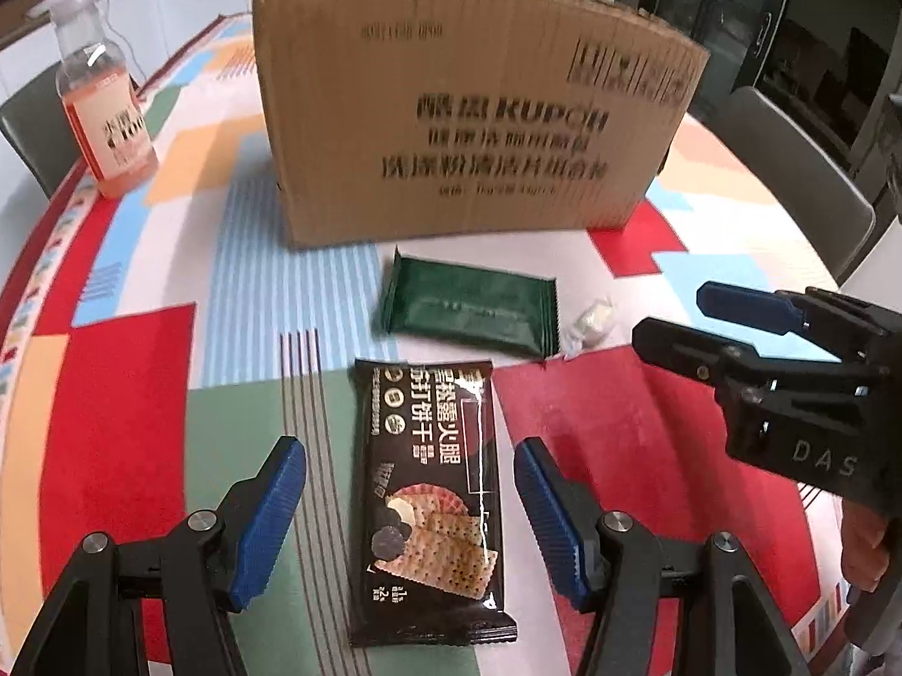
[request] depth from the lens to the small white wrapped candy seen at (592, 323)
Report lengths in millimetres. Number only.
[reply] 205
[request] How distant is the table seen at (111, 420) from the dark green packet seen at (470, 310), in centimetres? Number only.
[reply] 19.8
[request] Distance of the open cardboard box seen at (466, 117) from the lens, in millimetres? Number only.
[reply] 164
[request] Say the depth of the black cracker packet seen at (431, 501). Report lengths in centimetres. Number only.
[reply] 14.0
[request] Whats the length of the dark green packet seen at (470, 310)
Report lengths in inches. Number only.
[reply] 3.7
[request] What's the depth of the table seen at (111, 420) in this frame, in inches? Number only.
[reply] 6.4
